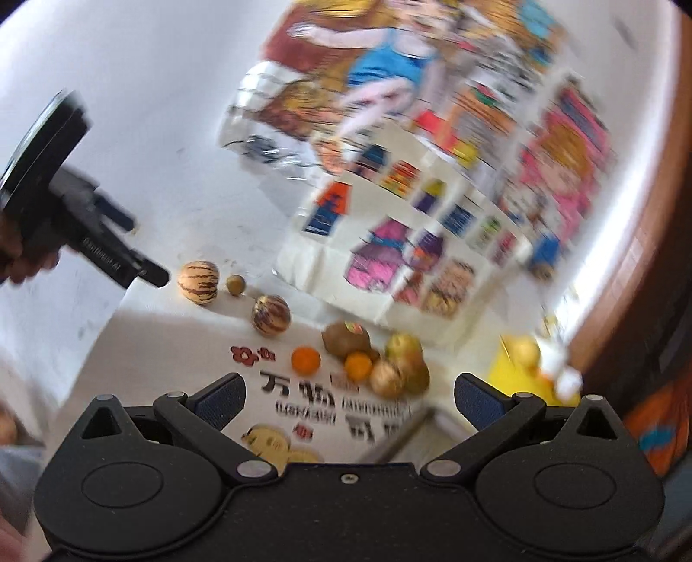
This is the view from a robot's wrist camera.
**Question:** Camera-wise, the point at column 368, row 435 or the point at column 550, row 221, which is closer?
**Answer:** The point at column 368, row 435.

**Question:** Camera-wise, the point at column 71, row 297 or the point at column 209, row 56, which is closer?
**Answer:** The point at column 209, row 56.

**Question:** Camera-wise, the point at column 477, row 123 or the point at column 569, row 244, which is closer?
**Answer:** The point at column 477, row 123.

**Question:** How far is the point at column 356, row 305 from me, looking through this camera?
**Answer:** 47.5 centimeters.

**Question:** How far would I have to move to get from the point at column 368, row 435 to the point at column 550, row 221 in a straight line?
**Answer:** 49.5 centimeters.

